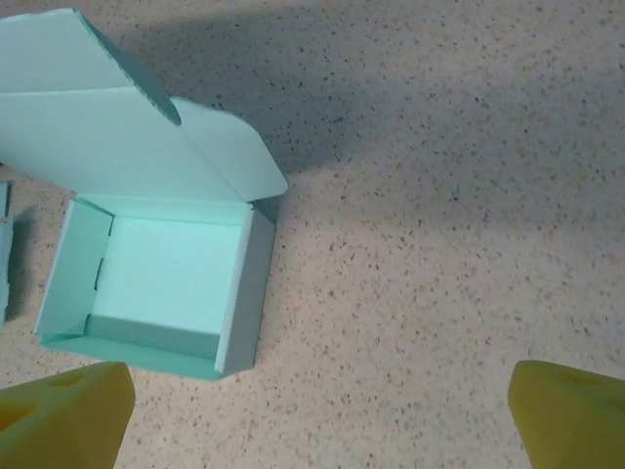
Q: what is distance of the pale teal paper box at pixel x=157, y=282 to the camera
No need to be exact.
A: Approximately 0.29 meters.
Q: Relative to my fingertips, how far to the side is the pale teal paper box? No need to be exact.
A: 0.12 meters to the left to line up with the pale teal paper box.
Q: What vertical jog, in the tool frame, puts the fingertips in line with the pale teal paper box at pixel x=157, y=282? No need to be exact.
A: The up/down move of the end effector in its own frame that lines it up with the pale teal paper box at pixel x=157, y=282 is 0.09 meters down.
